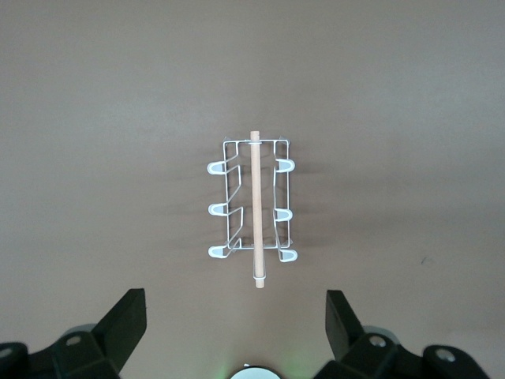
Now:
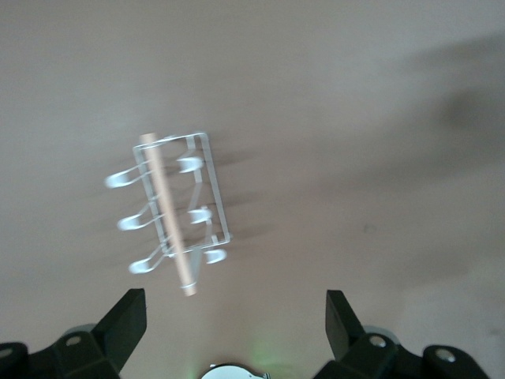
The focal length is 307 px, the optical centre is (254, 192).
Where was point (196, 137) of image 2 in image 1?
[281, 143]
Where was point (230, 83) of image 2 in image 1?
[321, 99]
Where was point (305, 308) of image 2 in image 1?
hidden
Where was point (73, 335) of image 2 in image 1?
on the gripper
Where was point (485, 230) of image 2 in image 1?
out of view
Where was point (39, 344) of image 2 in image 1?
[96, 307]
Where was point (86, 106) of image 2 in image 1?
[187, 99]
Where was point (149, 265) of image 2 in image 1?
[223, 253]
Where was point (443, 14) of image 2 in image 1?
out of view
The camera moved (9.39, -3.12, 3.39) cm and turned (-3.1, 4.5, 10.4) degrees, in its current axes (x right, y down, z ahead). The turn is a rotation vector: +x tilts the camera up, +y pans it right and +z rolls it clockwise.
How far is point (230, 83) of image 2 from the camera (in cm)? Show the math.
Same point in image 1: (321, 99)
Lens distortion: small
Without the rotation = (321, 99) rotated by (3.1, -4.5, -10.4) degrees = (278, 73)
Shift in x = 278 - 230 = 48 px
Pixels from centre = 278 - 254 = 24 px
Depth = (focal length × move right - pixels from centre × move ahead) / shift = (307 × 9.39 - 24 × 3.39) / 48 = (2882.73 - 81.36) / 48 = 2801.37 / 48 = 58.4 cm
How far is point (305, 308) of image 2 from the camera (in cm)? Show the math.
Same point in image 1: hidden, so can't triangulate
Depth ≈ 70.3 cm
